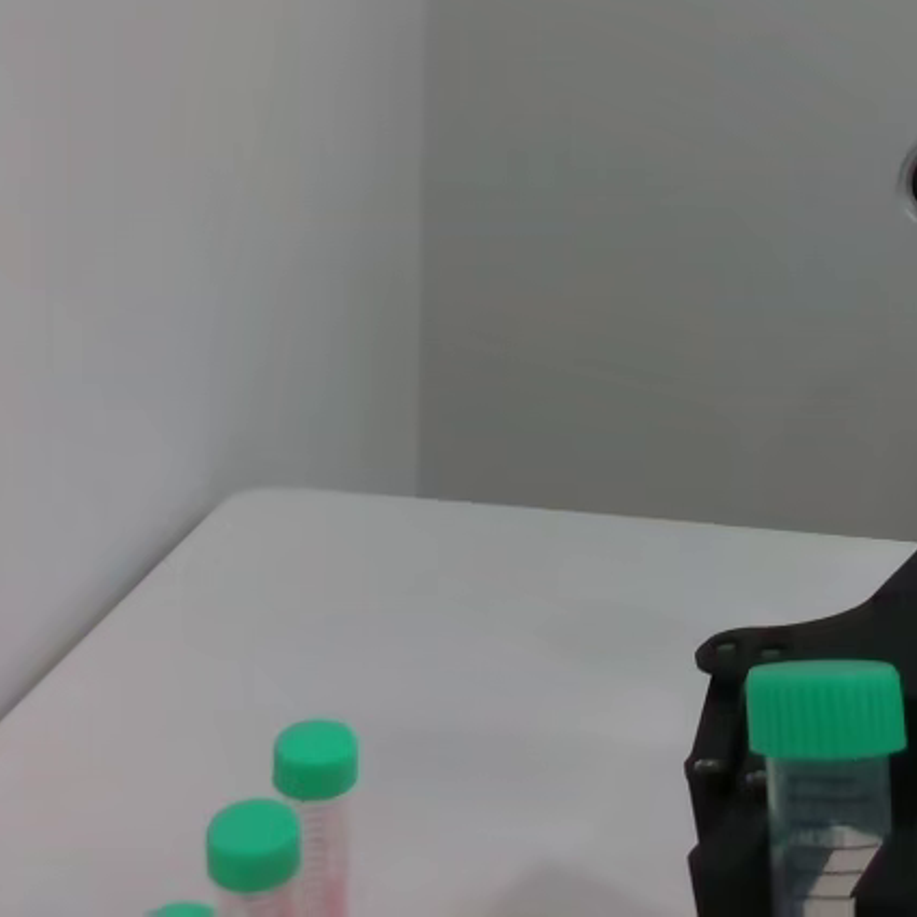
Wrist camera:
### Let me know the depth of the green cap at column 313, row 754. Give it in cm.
35.2 centimetres

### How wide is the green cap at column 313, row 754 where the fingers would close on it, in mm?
21 millimetres

